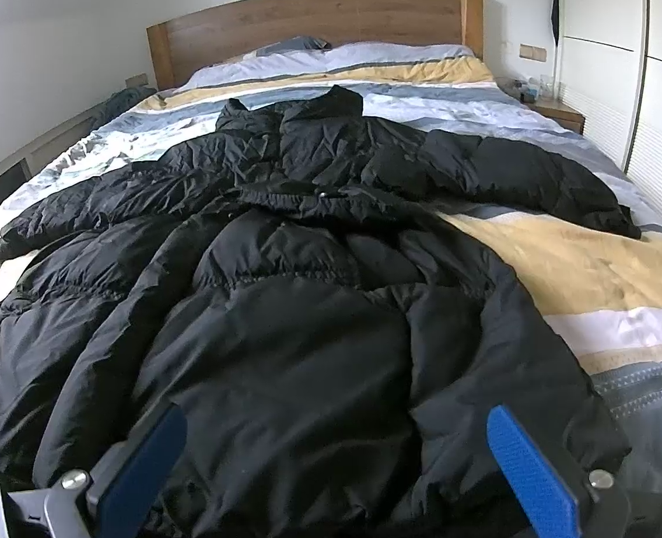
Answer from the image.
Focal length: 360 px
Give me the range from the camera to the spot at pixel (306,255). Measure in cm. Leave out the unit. 27.5
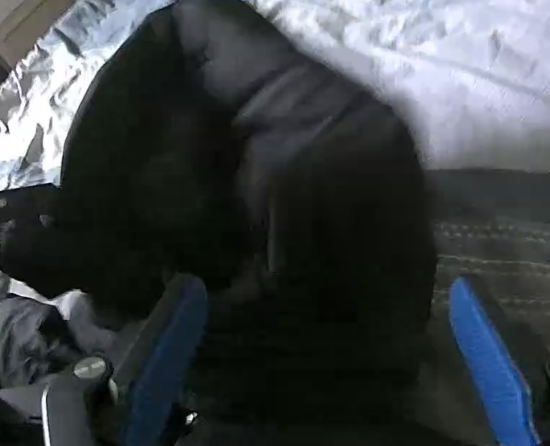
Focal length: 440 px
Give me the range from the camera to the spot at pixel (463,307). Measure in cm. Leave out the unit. 10.4
